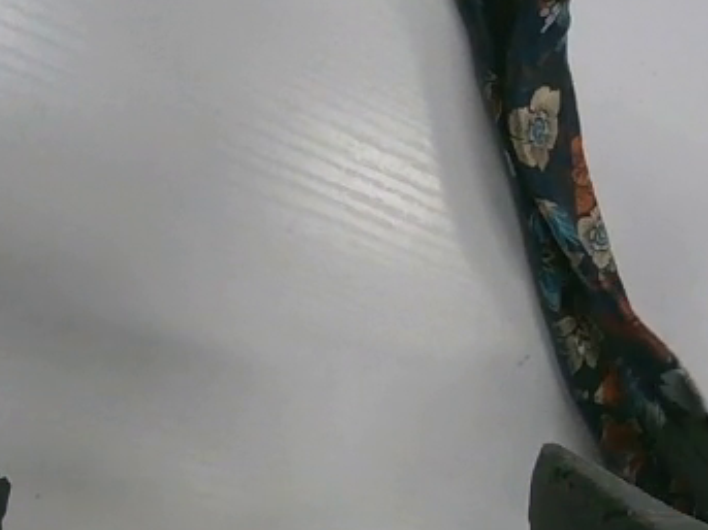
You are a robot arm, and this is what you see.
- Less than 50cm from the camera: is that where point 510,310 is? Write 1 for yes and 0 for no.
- 1
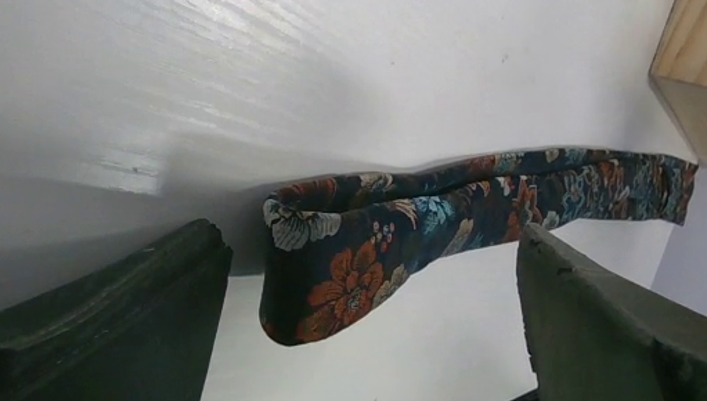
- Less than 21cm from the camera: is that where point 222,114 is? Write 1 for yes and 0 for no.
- 1
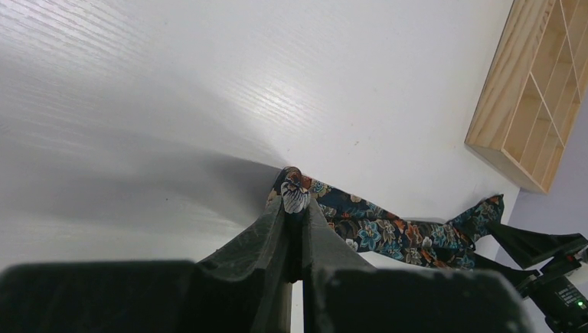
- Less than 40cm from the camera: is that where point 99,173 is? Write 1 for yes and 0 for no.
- 1
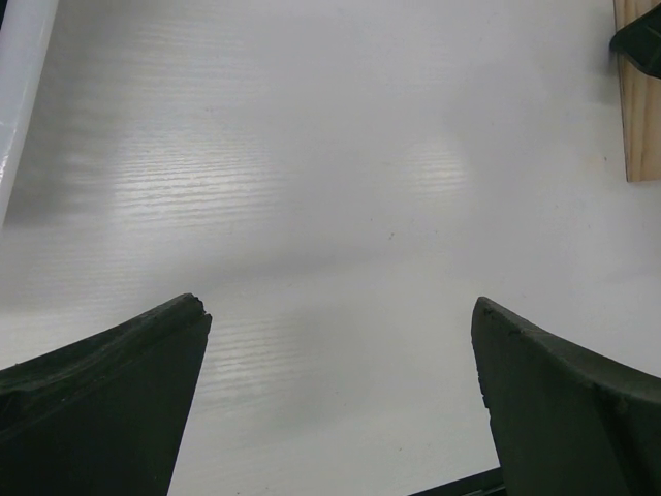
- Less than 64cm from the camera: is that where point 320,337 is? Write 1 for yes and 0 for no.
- 1
